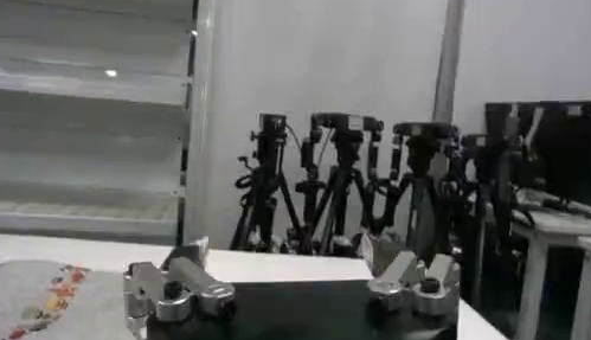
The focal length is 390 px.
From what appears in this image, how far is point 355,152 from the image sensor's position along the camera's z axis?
130.0cm

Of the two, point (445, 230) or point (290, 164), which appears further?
point (290, 164)

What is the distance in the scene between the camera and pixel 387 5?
1754 millimetres

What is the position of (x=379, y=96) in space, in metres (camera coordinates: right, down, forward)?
(0.377, -0.332, 1.787)

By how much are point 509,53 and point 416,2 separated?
51.8 centimetres

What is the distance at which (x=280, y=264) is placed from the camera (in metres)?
0.682

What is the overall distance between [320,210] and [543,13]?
1.512 meters

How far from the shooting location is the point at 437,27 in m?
1.809

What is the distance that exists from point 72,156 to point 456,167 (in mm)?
1328

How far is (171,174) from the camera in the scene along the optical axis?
1.422m

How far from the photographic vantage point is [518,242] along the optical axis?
1.367 m

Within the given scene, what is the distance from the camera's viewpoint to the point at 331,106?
5.717ft

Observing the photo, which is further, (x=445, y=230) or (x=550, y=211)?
(x=550, y=211)

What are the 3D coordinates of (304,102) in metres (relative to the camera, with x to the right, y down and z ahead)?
(0.039, -0.294, 1.715)

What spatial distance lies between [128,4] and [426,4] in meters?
1.276

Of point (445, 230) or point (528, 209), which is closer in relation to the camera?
point (445, 230)

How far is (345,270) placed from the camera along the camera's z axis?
0.680 m
